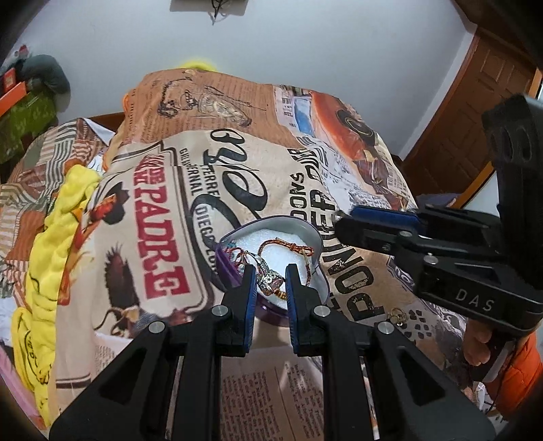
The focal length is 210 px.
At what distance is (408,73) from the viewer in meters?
1.140

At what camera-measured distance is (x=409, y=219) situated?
0.122 metres

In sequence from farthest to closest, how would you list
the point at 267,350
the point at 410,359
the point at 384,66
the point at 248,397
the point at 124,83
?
the point at 384,66
the point at 124,83
the point at 267,350
the point at 248,397
the point at 410,359

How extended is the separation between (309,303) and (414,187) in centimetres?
224.0

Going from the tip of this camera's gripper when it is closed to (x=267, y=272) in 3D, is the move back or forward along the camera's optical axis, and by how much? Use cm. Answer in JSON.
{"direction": "forward", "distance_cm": 3.9}

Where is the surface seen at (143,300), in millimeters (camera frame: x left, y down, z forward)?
(97, 62, 127)

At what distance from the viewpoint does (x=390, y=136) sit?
5.655 ft

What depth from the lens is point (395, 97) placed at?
52.95 inches

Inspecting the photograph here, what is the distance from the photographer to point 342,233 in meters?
0.130

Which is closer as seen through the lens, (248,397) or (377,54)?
(248,397)

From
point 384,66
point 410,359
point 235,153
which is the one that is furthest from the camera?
point 384,66

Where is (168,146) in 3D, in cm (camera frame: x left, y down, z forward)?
(17.9, -12.5, 31.4)

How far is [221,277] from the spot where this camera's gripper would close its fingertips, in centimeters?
6.5

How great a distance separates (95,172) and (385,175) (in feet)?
2.379

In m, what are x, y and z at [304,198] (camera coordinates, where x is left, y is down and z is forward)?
(-0.043, -0.027, 0.270)

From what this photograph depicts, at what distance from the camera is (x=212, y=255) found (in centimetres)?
19.1

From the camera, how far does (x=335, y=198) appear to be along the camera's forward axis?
0.308 m

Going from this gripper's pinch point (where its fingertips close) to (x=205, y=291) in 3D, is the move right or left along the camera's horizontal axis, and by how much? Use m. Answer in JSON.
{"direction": "left", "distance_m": 0.056}

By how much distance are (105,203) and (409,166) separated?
2382mm

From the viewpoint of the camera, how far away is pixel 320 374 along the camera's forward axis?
0.417 feet

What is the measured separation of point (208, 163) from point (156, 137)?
152mm

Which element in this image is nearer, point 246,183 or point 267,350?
point 267,350

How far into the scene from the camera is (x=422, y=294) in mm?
69

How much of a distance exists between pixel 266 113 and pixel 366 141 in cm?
31.7

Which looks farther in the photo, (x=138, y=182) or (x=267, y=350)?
(x=138, y=182)

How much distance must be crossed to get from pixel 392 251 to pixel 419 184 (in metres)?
2.160

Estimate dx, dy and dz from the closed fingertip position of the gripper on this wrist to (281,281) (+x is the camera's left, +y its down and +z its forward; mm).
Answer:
(-8, 17, 38)
